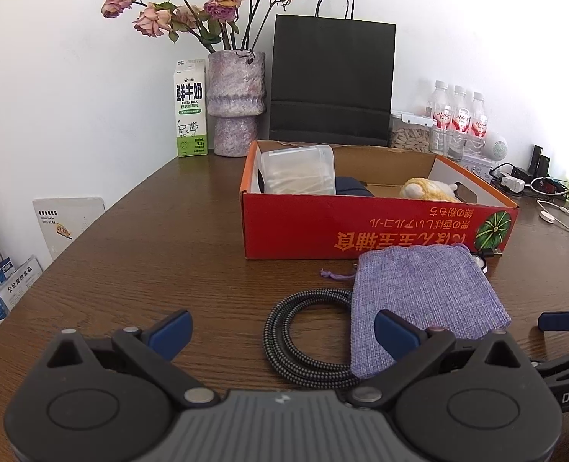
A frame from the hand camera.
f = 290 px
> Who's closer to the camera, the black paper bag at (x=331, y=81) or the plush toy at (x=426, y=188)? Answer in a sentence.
The closer one is the plush toy.
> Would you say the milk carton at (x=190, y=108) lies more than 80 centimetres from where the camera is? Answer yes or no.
no
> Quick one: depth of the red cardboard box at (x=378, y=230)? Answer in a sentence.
It's 26.7 centimetres away.
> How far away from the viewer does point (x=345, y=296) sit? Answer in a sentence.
It's about 22.1 centimetres away.
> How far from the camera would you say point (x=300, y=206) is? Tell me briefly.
25.0 centimetres from the camera.
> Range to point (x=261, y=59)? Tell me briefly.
Maybe 53.7 centimetres.
